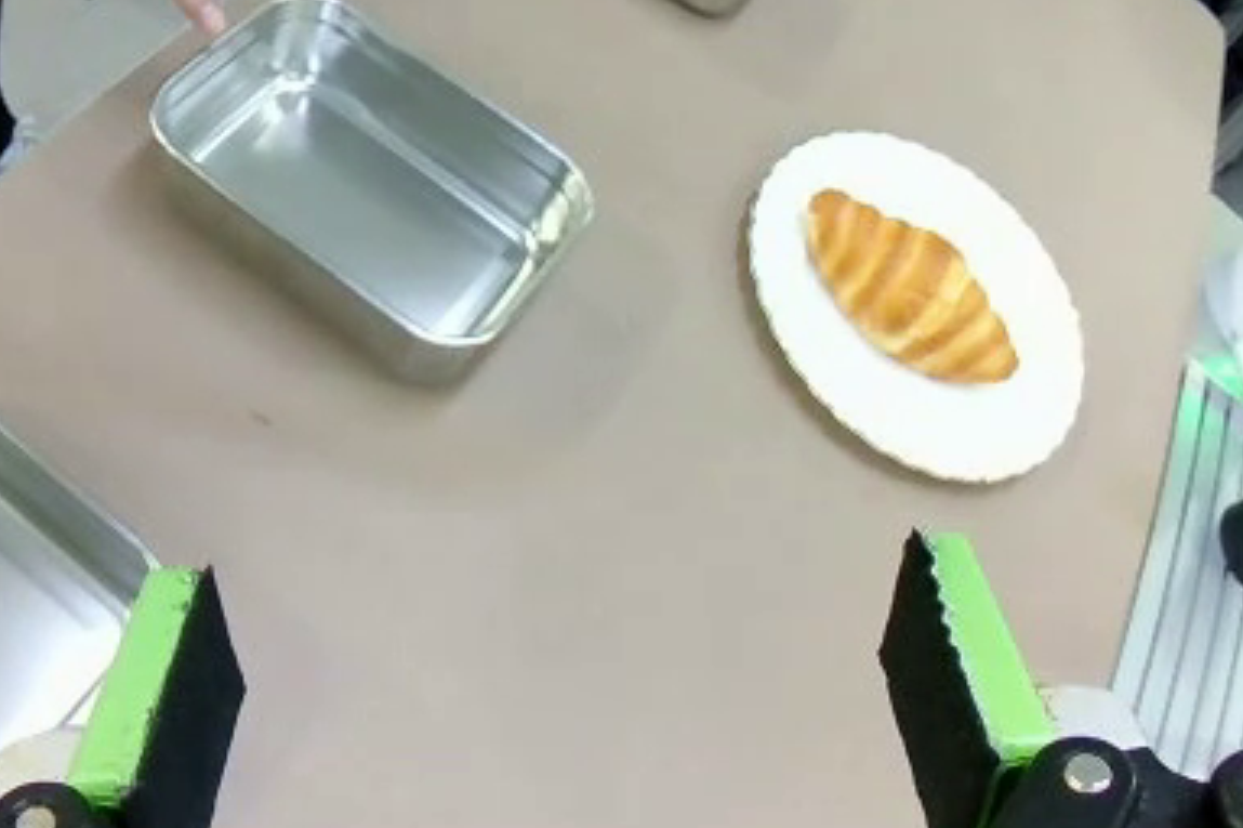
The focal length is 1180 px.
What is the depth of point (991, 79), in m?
0.774
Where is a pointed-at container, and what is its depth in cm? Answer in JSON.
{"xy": [371, 173], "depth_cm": 57.7}
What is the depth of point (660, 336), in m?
0.576
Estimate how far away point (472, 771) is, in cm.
43.8
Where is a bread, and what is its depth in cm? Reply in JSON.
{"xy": [910, 284], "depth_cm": 59.5}
